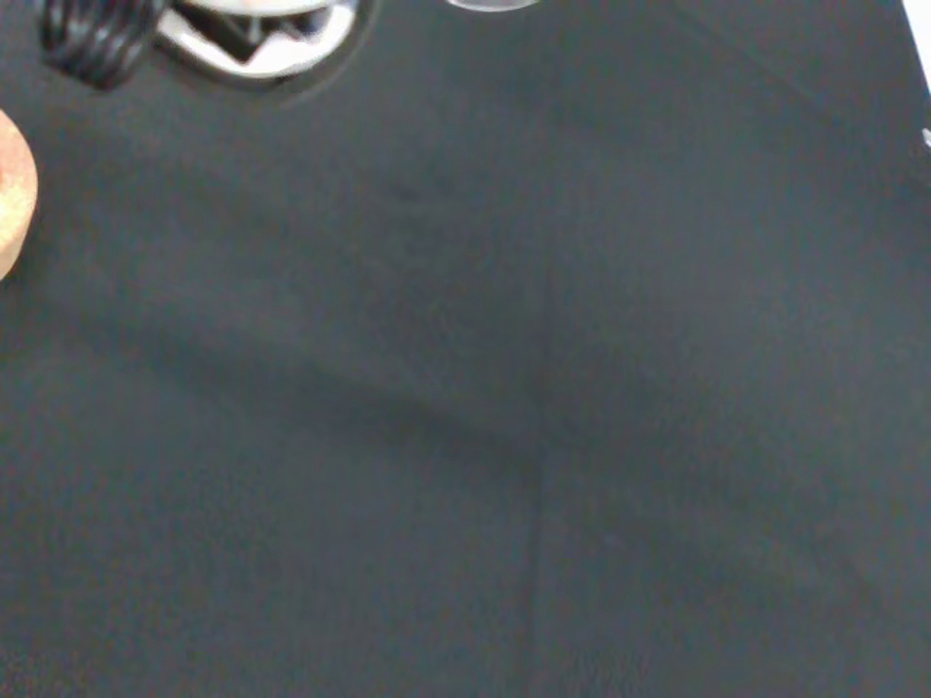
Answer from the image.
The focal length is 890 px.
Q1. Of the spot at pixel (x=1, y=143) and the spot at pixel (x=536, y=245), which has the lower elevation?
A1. The spot at pixel (x=536, y=245)

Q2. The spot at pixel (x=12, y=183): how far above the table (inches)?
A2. 1.3 in

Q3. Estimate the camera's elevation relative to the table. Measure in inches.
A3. 12.2 in

